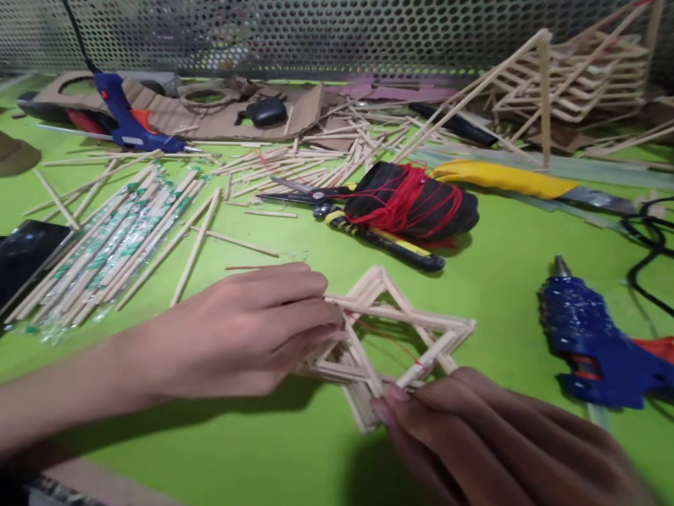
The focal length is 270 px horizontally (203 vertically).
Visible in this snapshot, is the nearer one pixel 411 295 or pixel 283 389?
pixel 283 389

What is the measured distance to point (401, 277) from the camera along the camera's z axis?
25.4 cm

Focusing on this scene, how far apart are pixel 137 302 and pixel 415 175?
0.896 ft

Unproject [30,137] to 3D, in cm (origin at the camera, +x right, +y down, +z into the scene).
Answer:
(-47.4, -23.7, 29.6)

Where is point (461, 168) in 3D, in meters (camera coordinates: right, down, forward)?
(0.120, -0.112, 0.290)

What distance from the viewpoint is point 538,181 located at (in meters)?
0.288

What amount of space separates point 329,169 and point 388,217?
5.32 inches

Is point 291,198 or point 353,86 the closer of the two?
point 291,198

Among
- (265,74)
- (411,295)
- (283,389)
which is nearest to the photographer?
(283,389)

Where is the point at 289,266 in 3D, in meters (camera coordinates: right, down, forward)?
(-0.030, 0.011, 0.163)

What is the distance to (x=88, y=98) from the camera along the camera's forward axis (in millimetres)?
248

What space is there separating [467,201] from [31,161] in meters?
0.536

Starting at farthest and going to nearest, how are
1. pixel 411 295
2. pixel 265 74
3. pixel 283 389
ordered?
pixel 265 74, pixel 411 295, pixel 283 389

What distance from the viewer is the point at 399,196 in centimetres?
20.5

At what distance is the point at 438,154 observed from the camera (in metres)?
0.323

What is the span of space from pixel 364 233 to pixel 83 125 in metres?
0.410

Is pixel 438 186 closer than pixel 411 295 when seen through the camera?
Yes

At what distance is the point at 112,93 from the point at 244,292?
353mm

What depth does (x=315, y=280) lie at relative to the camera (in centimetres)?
15.0

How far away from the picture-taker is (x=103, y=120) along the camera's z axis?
26.7cm

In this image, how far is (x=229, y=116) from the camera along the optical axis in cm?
32.9

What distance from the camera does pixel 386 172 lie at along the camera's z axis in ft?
0.680

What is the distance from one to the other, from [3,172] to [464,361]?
0.585 meters
